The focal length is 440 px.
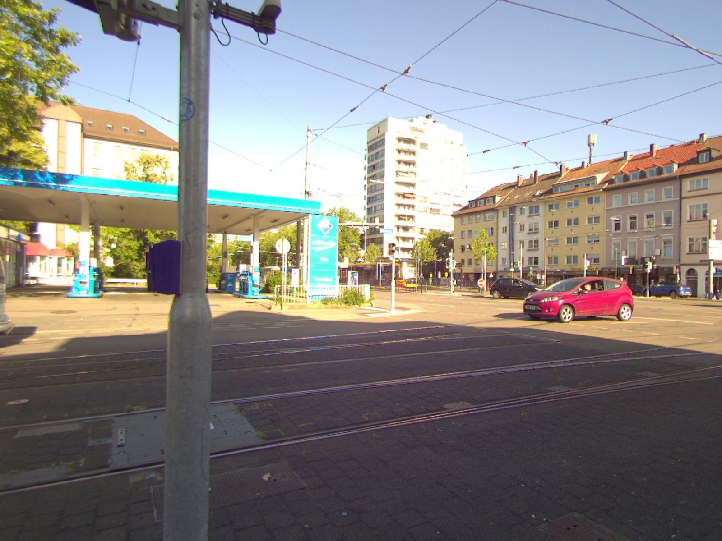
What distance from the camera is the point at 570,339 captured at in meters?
9.50

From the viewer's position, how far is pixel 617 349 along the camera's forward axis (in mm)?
8267

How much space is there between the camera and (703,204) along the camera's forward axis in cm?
5046

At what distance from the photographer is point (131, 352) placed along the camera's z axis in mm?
7514

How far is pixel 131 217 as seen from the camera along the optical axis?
99.3ft

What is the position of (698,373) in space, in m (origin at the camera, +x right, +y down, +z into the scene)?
(4.97, 1.45, 6.28)

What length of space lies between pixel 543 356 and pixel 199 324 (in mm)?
9474

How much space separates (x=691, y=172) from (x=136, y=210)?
59147mm

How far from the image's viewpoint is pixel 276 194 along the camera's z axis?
23281mm

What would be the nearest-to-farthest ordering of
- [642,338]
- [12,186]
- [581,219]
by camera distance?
[642,338], [12,186], [581,219]

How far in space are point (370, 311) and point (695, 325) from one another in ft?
34.6

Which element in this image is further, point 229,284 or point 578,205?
point 578,205

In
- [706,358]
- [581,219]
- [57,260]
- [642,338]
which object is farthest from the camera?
[581,219]

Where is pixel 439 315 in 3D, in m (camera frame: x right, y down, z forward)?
(2.78, 1.52, 15.57)

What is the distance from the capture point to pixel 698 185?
5098 cm

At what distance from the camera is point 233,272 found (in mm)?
32245

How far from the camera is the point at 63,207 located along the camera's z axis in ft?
86.8

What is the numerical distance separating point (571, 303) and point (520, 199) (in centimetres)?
6450

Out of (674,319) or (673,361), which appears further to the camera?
(674,319)

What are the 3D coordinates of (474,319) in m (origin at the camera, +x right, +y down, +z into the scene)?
(3.46, 1.45, 13.38)

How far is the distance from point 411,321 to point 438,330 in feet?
8.24

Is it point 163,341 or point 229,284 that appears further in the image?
point 229,284

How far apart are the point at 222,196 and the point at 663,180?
56.2 m
